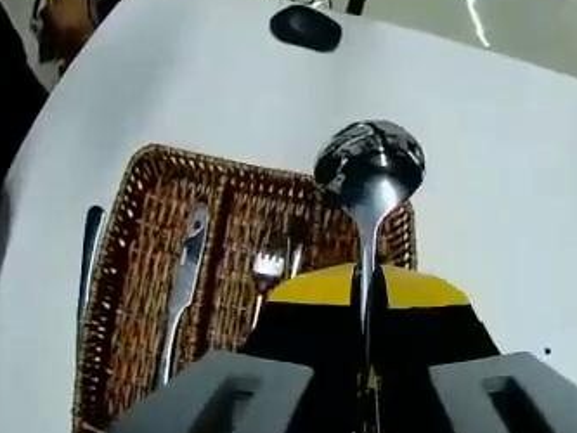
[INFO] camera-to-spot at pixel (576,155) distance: 16.6 in.
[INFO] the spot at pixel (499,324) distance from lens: 12.6 in.
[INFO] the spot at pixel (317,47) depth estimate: 17.5 in.
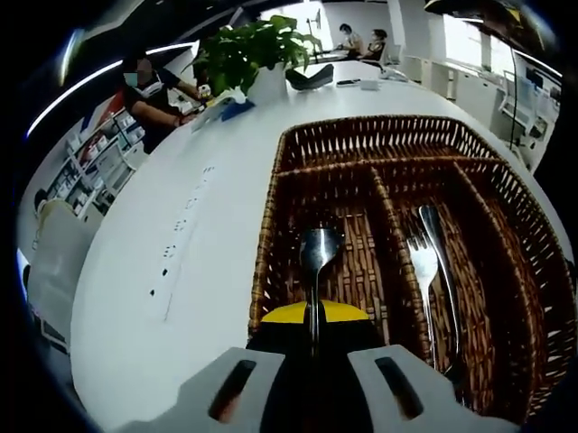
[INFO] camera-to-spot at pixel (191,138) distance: 19.7 in.
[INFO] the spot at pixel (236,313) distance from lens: 5.4 in.
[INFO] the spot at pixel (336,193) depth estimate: 6.6 in.
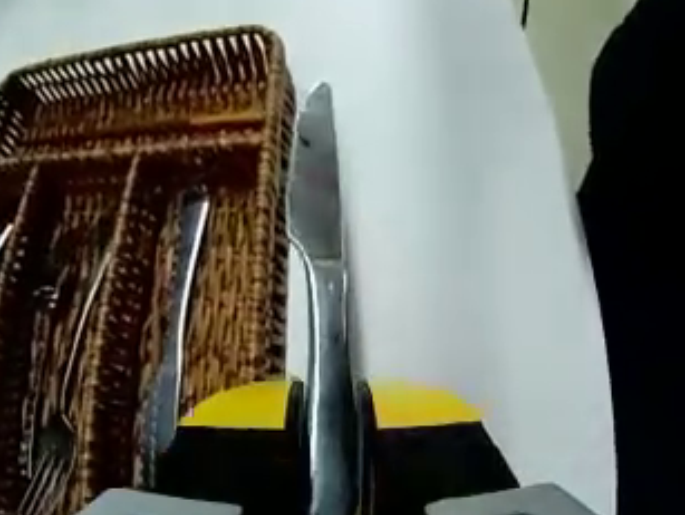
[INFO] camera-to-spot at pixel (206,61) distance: 12.2 in.
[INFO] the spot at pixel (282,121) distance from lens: 11.2 in.
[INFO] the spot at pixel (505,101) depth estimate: 12.1 in.
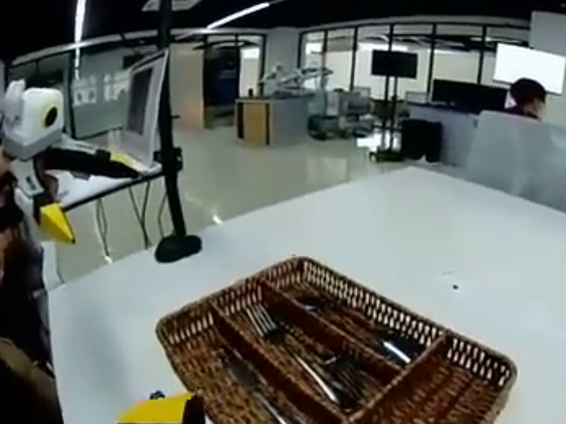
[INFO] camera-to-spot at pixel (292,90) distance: 219.0 in.
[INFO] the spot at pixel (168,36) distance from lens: 28.9 in.
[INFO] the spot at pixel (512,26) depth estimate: 155.3 in.
